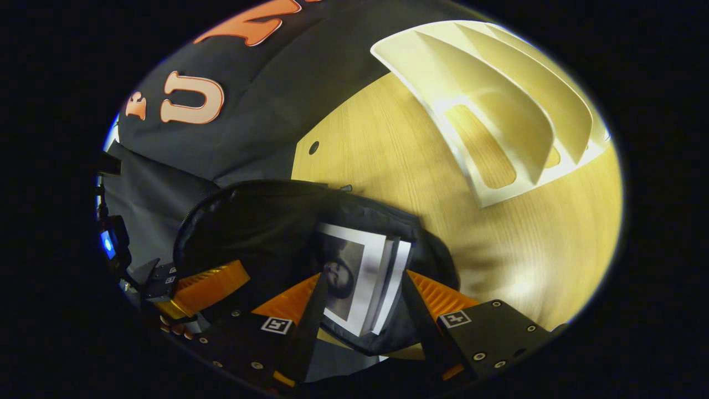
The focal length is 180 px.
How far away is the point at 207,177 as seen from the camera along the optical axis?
74.4 centimetres

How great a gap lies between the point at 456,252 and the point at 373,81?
1.869 ft

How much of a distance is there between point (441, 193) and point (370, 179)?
5.87 inches

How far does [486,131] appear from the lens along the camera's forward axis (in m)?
0.19

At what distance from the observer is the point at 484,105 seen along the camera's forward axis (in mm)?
186

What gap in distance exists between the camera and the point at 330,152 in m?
0.48

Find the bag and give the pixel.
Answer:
(260, 221)

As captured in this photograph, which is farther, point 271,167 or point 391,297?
point 271,167

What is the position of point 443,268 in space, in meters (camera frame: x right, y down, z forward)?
(0.109, 0.090, 0.190)

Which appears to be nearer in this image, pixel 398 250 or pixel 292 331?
pixel 292 331

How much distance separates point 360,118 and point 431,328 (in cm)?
49.0

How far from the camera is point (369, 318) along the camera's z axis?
20.1cm

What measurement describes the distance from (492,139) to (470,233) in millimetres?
153

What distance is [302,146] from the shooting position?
0.65 meters

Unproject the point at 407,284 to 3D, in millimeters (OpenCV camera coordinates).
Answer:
(42, 72, 126)

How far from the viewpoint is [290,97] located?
44.0cm

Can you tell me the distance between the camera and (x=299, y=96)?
1.475 feet

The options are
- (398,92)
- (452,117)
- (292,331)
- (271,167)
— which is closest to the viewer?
(292,331)
